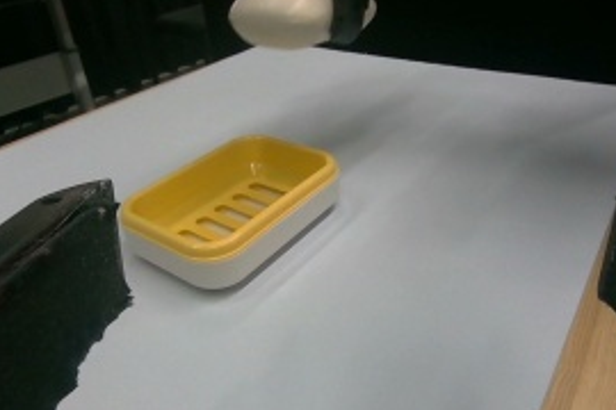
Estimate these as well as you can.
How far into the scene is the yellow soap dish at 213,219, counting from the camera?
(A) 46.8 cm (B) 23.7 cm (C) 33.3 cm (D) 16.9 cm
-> (C)
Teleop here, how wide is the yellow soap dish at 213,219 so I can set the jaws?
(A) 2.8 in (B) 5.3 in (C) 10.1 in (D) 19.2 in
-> (B)
